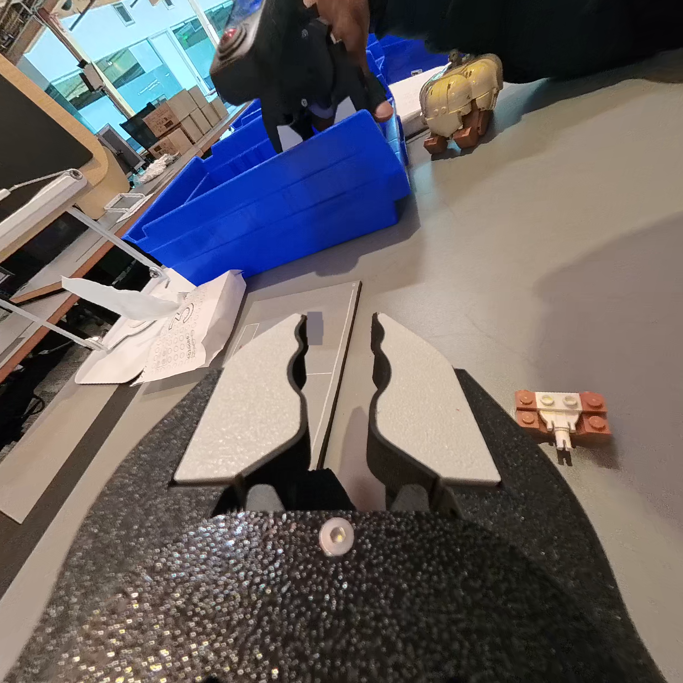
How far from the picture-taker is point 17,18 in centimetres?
429.3

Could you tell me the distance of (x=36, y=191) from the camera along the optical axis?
0.344m

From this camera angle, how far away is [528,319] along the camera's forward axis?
170mm

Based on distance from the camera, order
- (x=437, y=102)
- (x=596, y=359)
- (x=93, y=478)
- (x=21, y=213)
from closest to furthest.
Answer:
(x=596, y=359) → (x=93, y=478) → (x=437, y=102) → (x=21, y=213)

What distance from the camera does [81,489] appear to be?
255mm

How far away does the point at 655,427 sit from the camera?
0.392 ft

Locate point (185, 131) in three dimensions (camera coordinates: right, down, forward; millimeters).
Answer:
(-1144, -1541, 2106)

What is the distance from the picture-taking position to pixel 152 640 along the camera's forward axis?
38 mm

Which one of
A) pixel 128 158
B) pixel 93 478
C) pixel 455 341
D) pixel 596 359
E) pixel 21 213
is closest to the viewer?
pixel 596 359

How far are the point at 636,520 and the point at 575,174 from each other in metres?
0.238

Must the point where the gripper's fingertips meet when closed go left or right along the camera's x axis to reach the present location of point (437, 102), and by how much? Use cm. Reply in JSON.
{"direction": "right", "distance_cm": 9.7}

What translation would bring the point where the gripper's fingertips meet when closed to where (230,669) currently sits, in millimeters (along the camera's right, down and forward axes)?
(-13, 52, -106)

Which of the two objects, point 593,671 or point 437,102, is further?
point 437,102

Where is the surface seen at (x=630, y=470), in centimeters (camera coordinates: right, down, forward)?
(11.6, 5.2, 11.5)

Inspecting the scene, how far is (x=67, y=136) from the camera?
371mm

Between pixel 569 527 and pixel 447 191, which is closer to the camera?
pixel 569 527

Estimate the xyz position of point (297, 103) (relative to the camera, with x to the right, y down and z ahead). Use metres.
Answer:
(-0.040, -0.216, 0.261)

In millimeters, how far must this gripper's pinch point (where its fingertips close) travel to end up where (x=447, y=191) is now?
220

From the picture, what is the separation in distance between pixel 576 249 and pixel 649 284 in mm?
44

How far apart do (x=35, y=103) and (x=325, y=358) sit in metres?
0.497

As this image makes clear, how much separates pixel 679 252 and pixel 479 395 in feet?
0.566

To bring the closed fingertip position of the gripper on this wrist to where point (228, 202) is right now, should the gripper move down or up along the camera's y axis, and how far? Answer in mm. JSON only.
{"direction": "up", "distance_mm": 120}

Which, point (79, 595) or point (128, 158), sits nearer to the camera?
point (79, 595)

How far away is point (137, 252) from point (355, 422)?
0.443 m

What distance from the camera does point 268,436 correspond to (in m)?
0.071

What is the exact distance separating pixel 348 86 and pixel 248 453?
11.86 inches

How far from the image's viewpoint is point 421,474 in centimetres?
6.4
